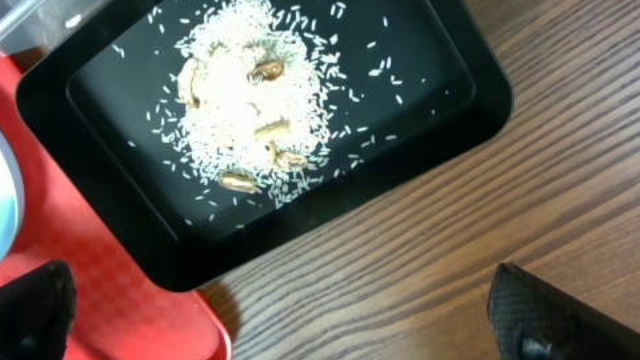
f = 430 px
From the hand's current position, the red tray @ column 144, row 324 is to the left.
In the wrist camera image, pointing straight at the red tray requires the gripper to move down.
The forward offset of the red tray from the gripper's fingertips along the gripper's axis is 197 millimeters.
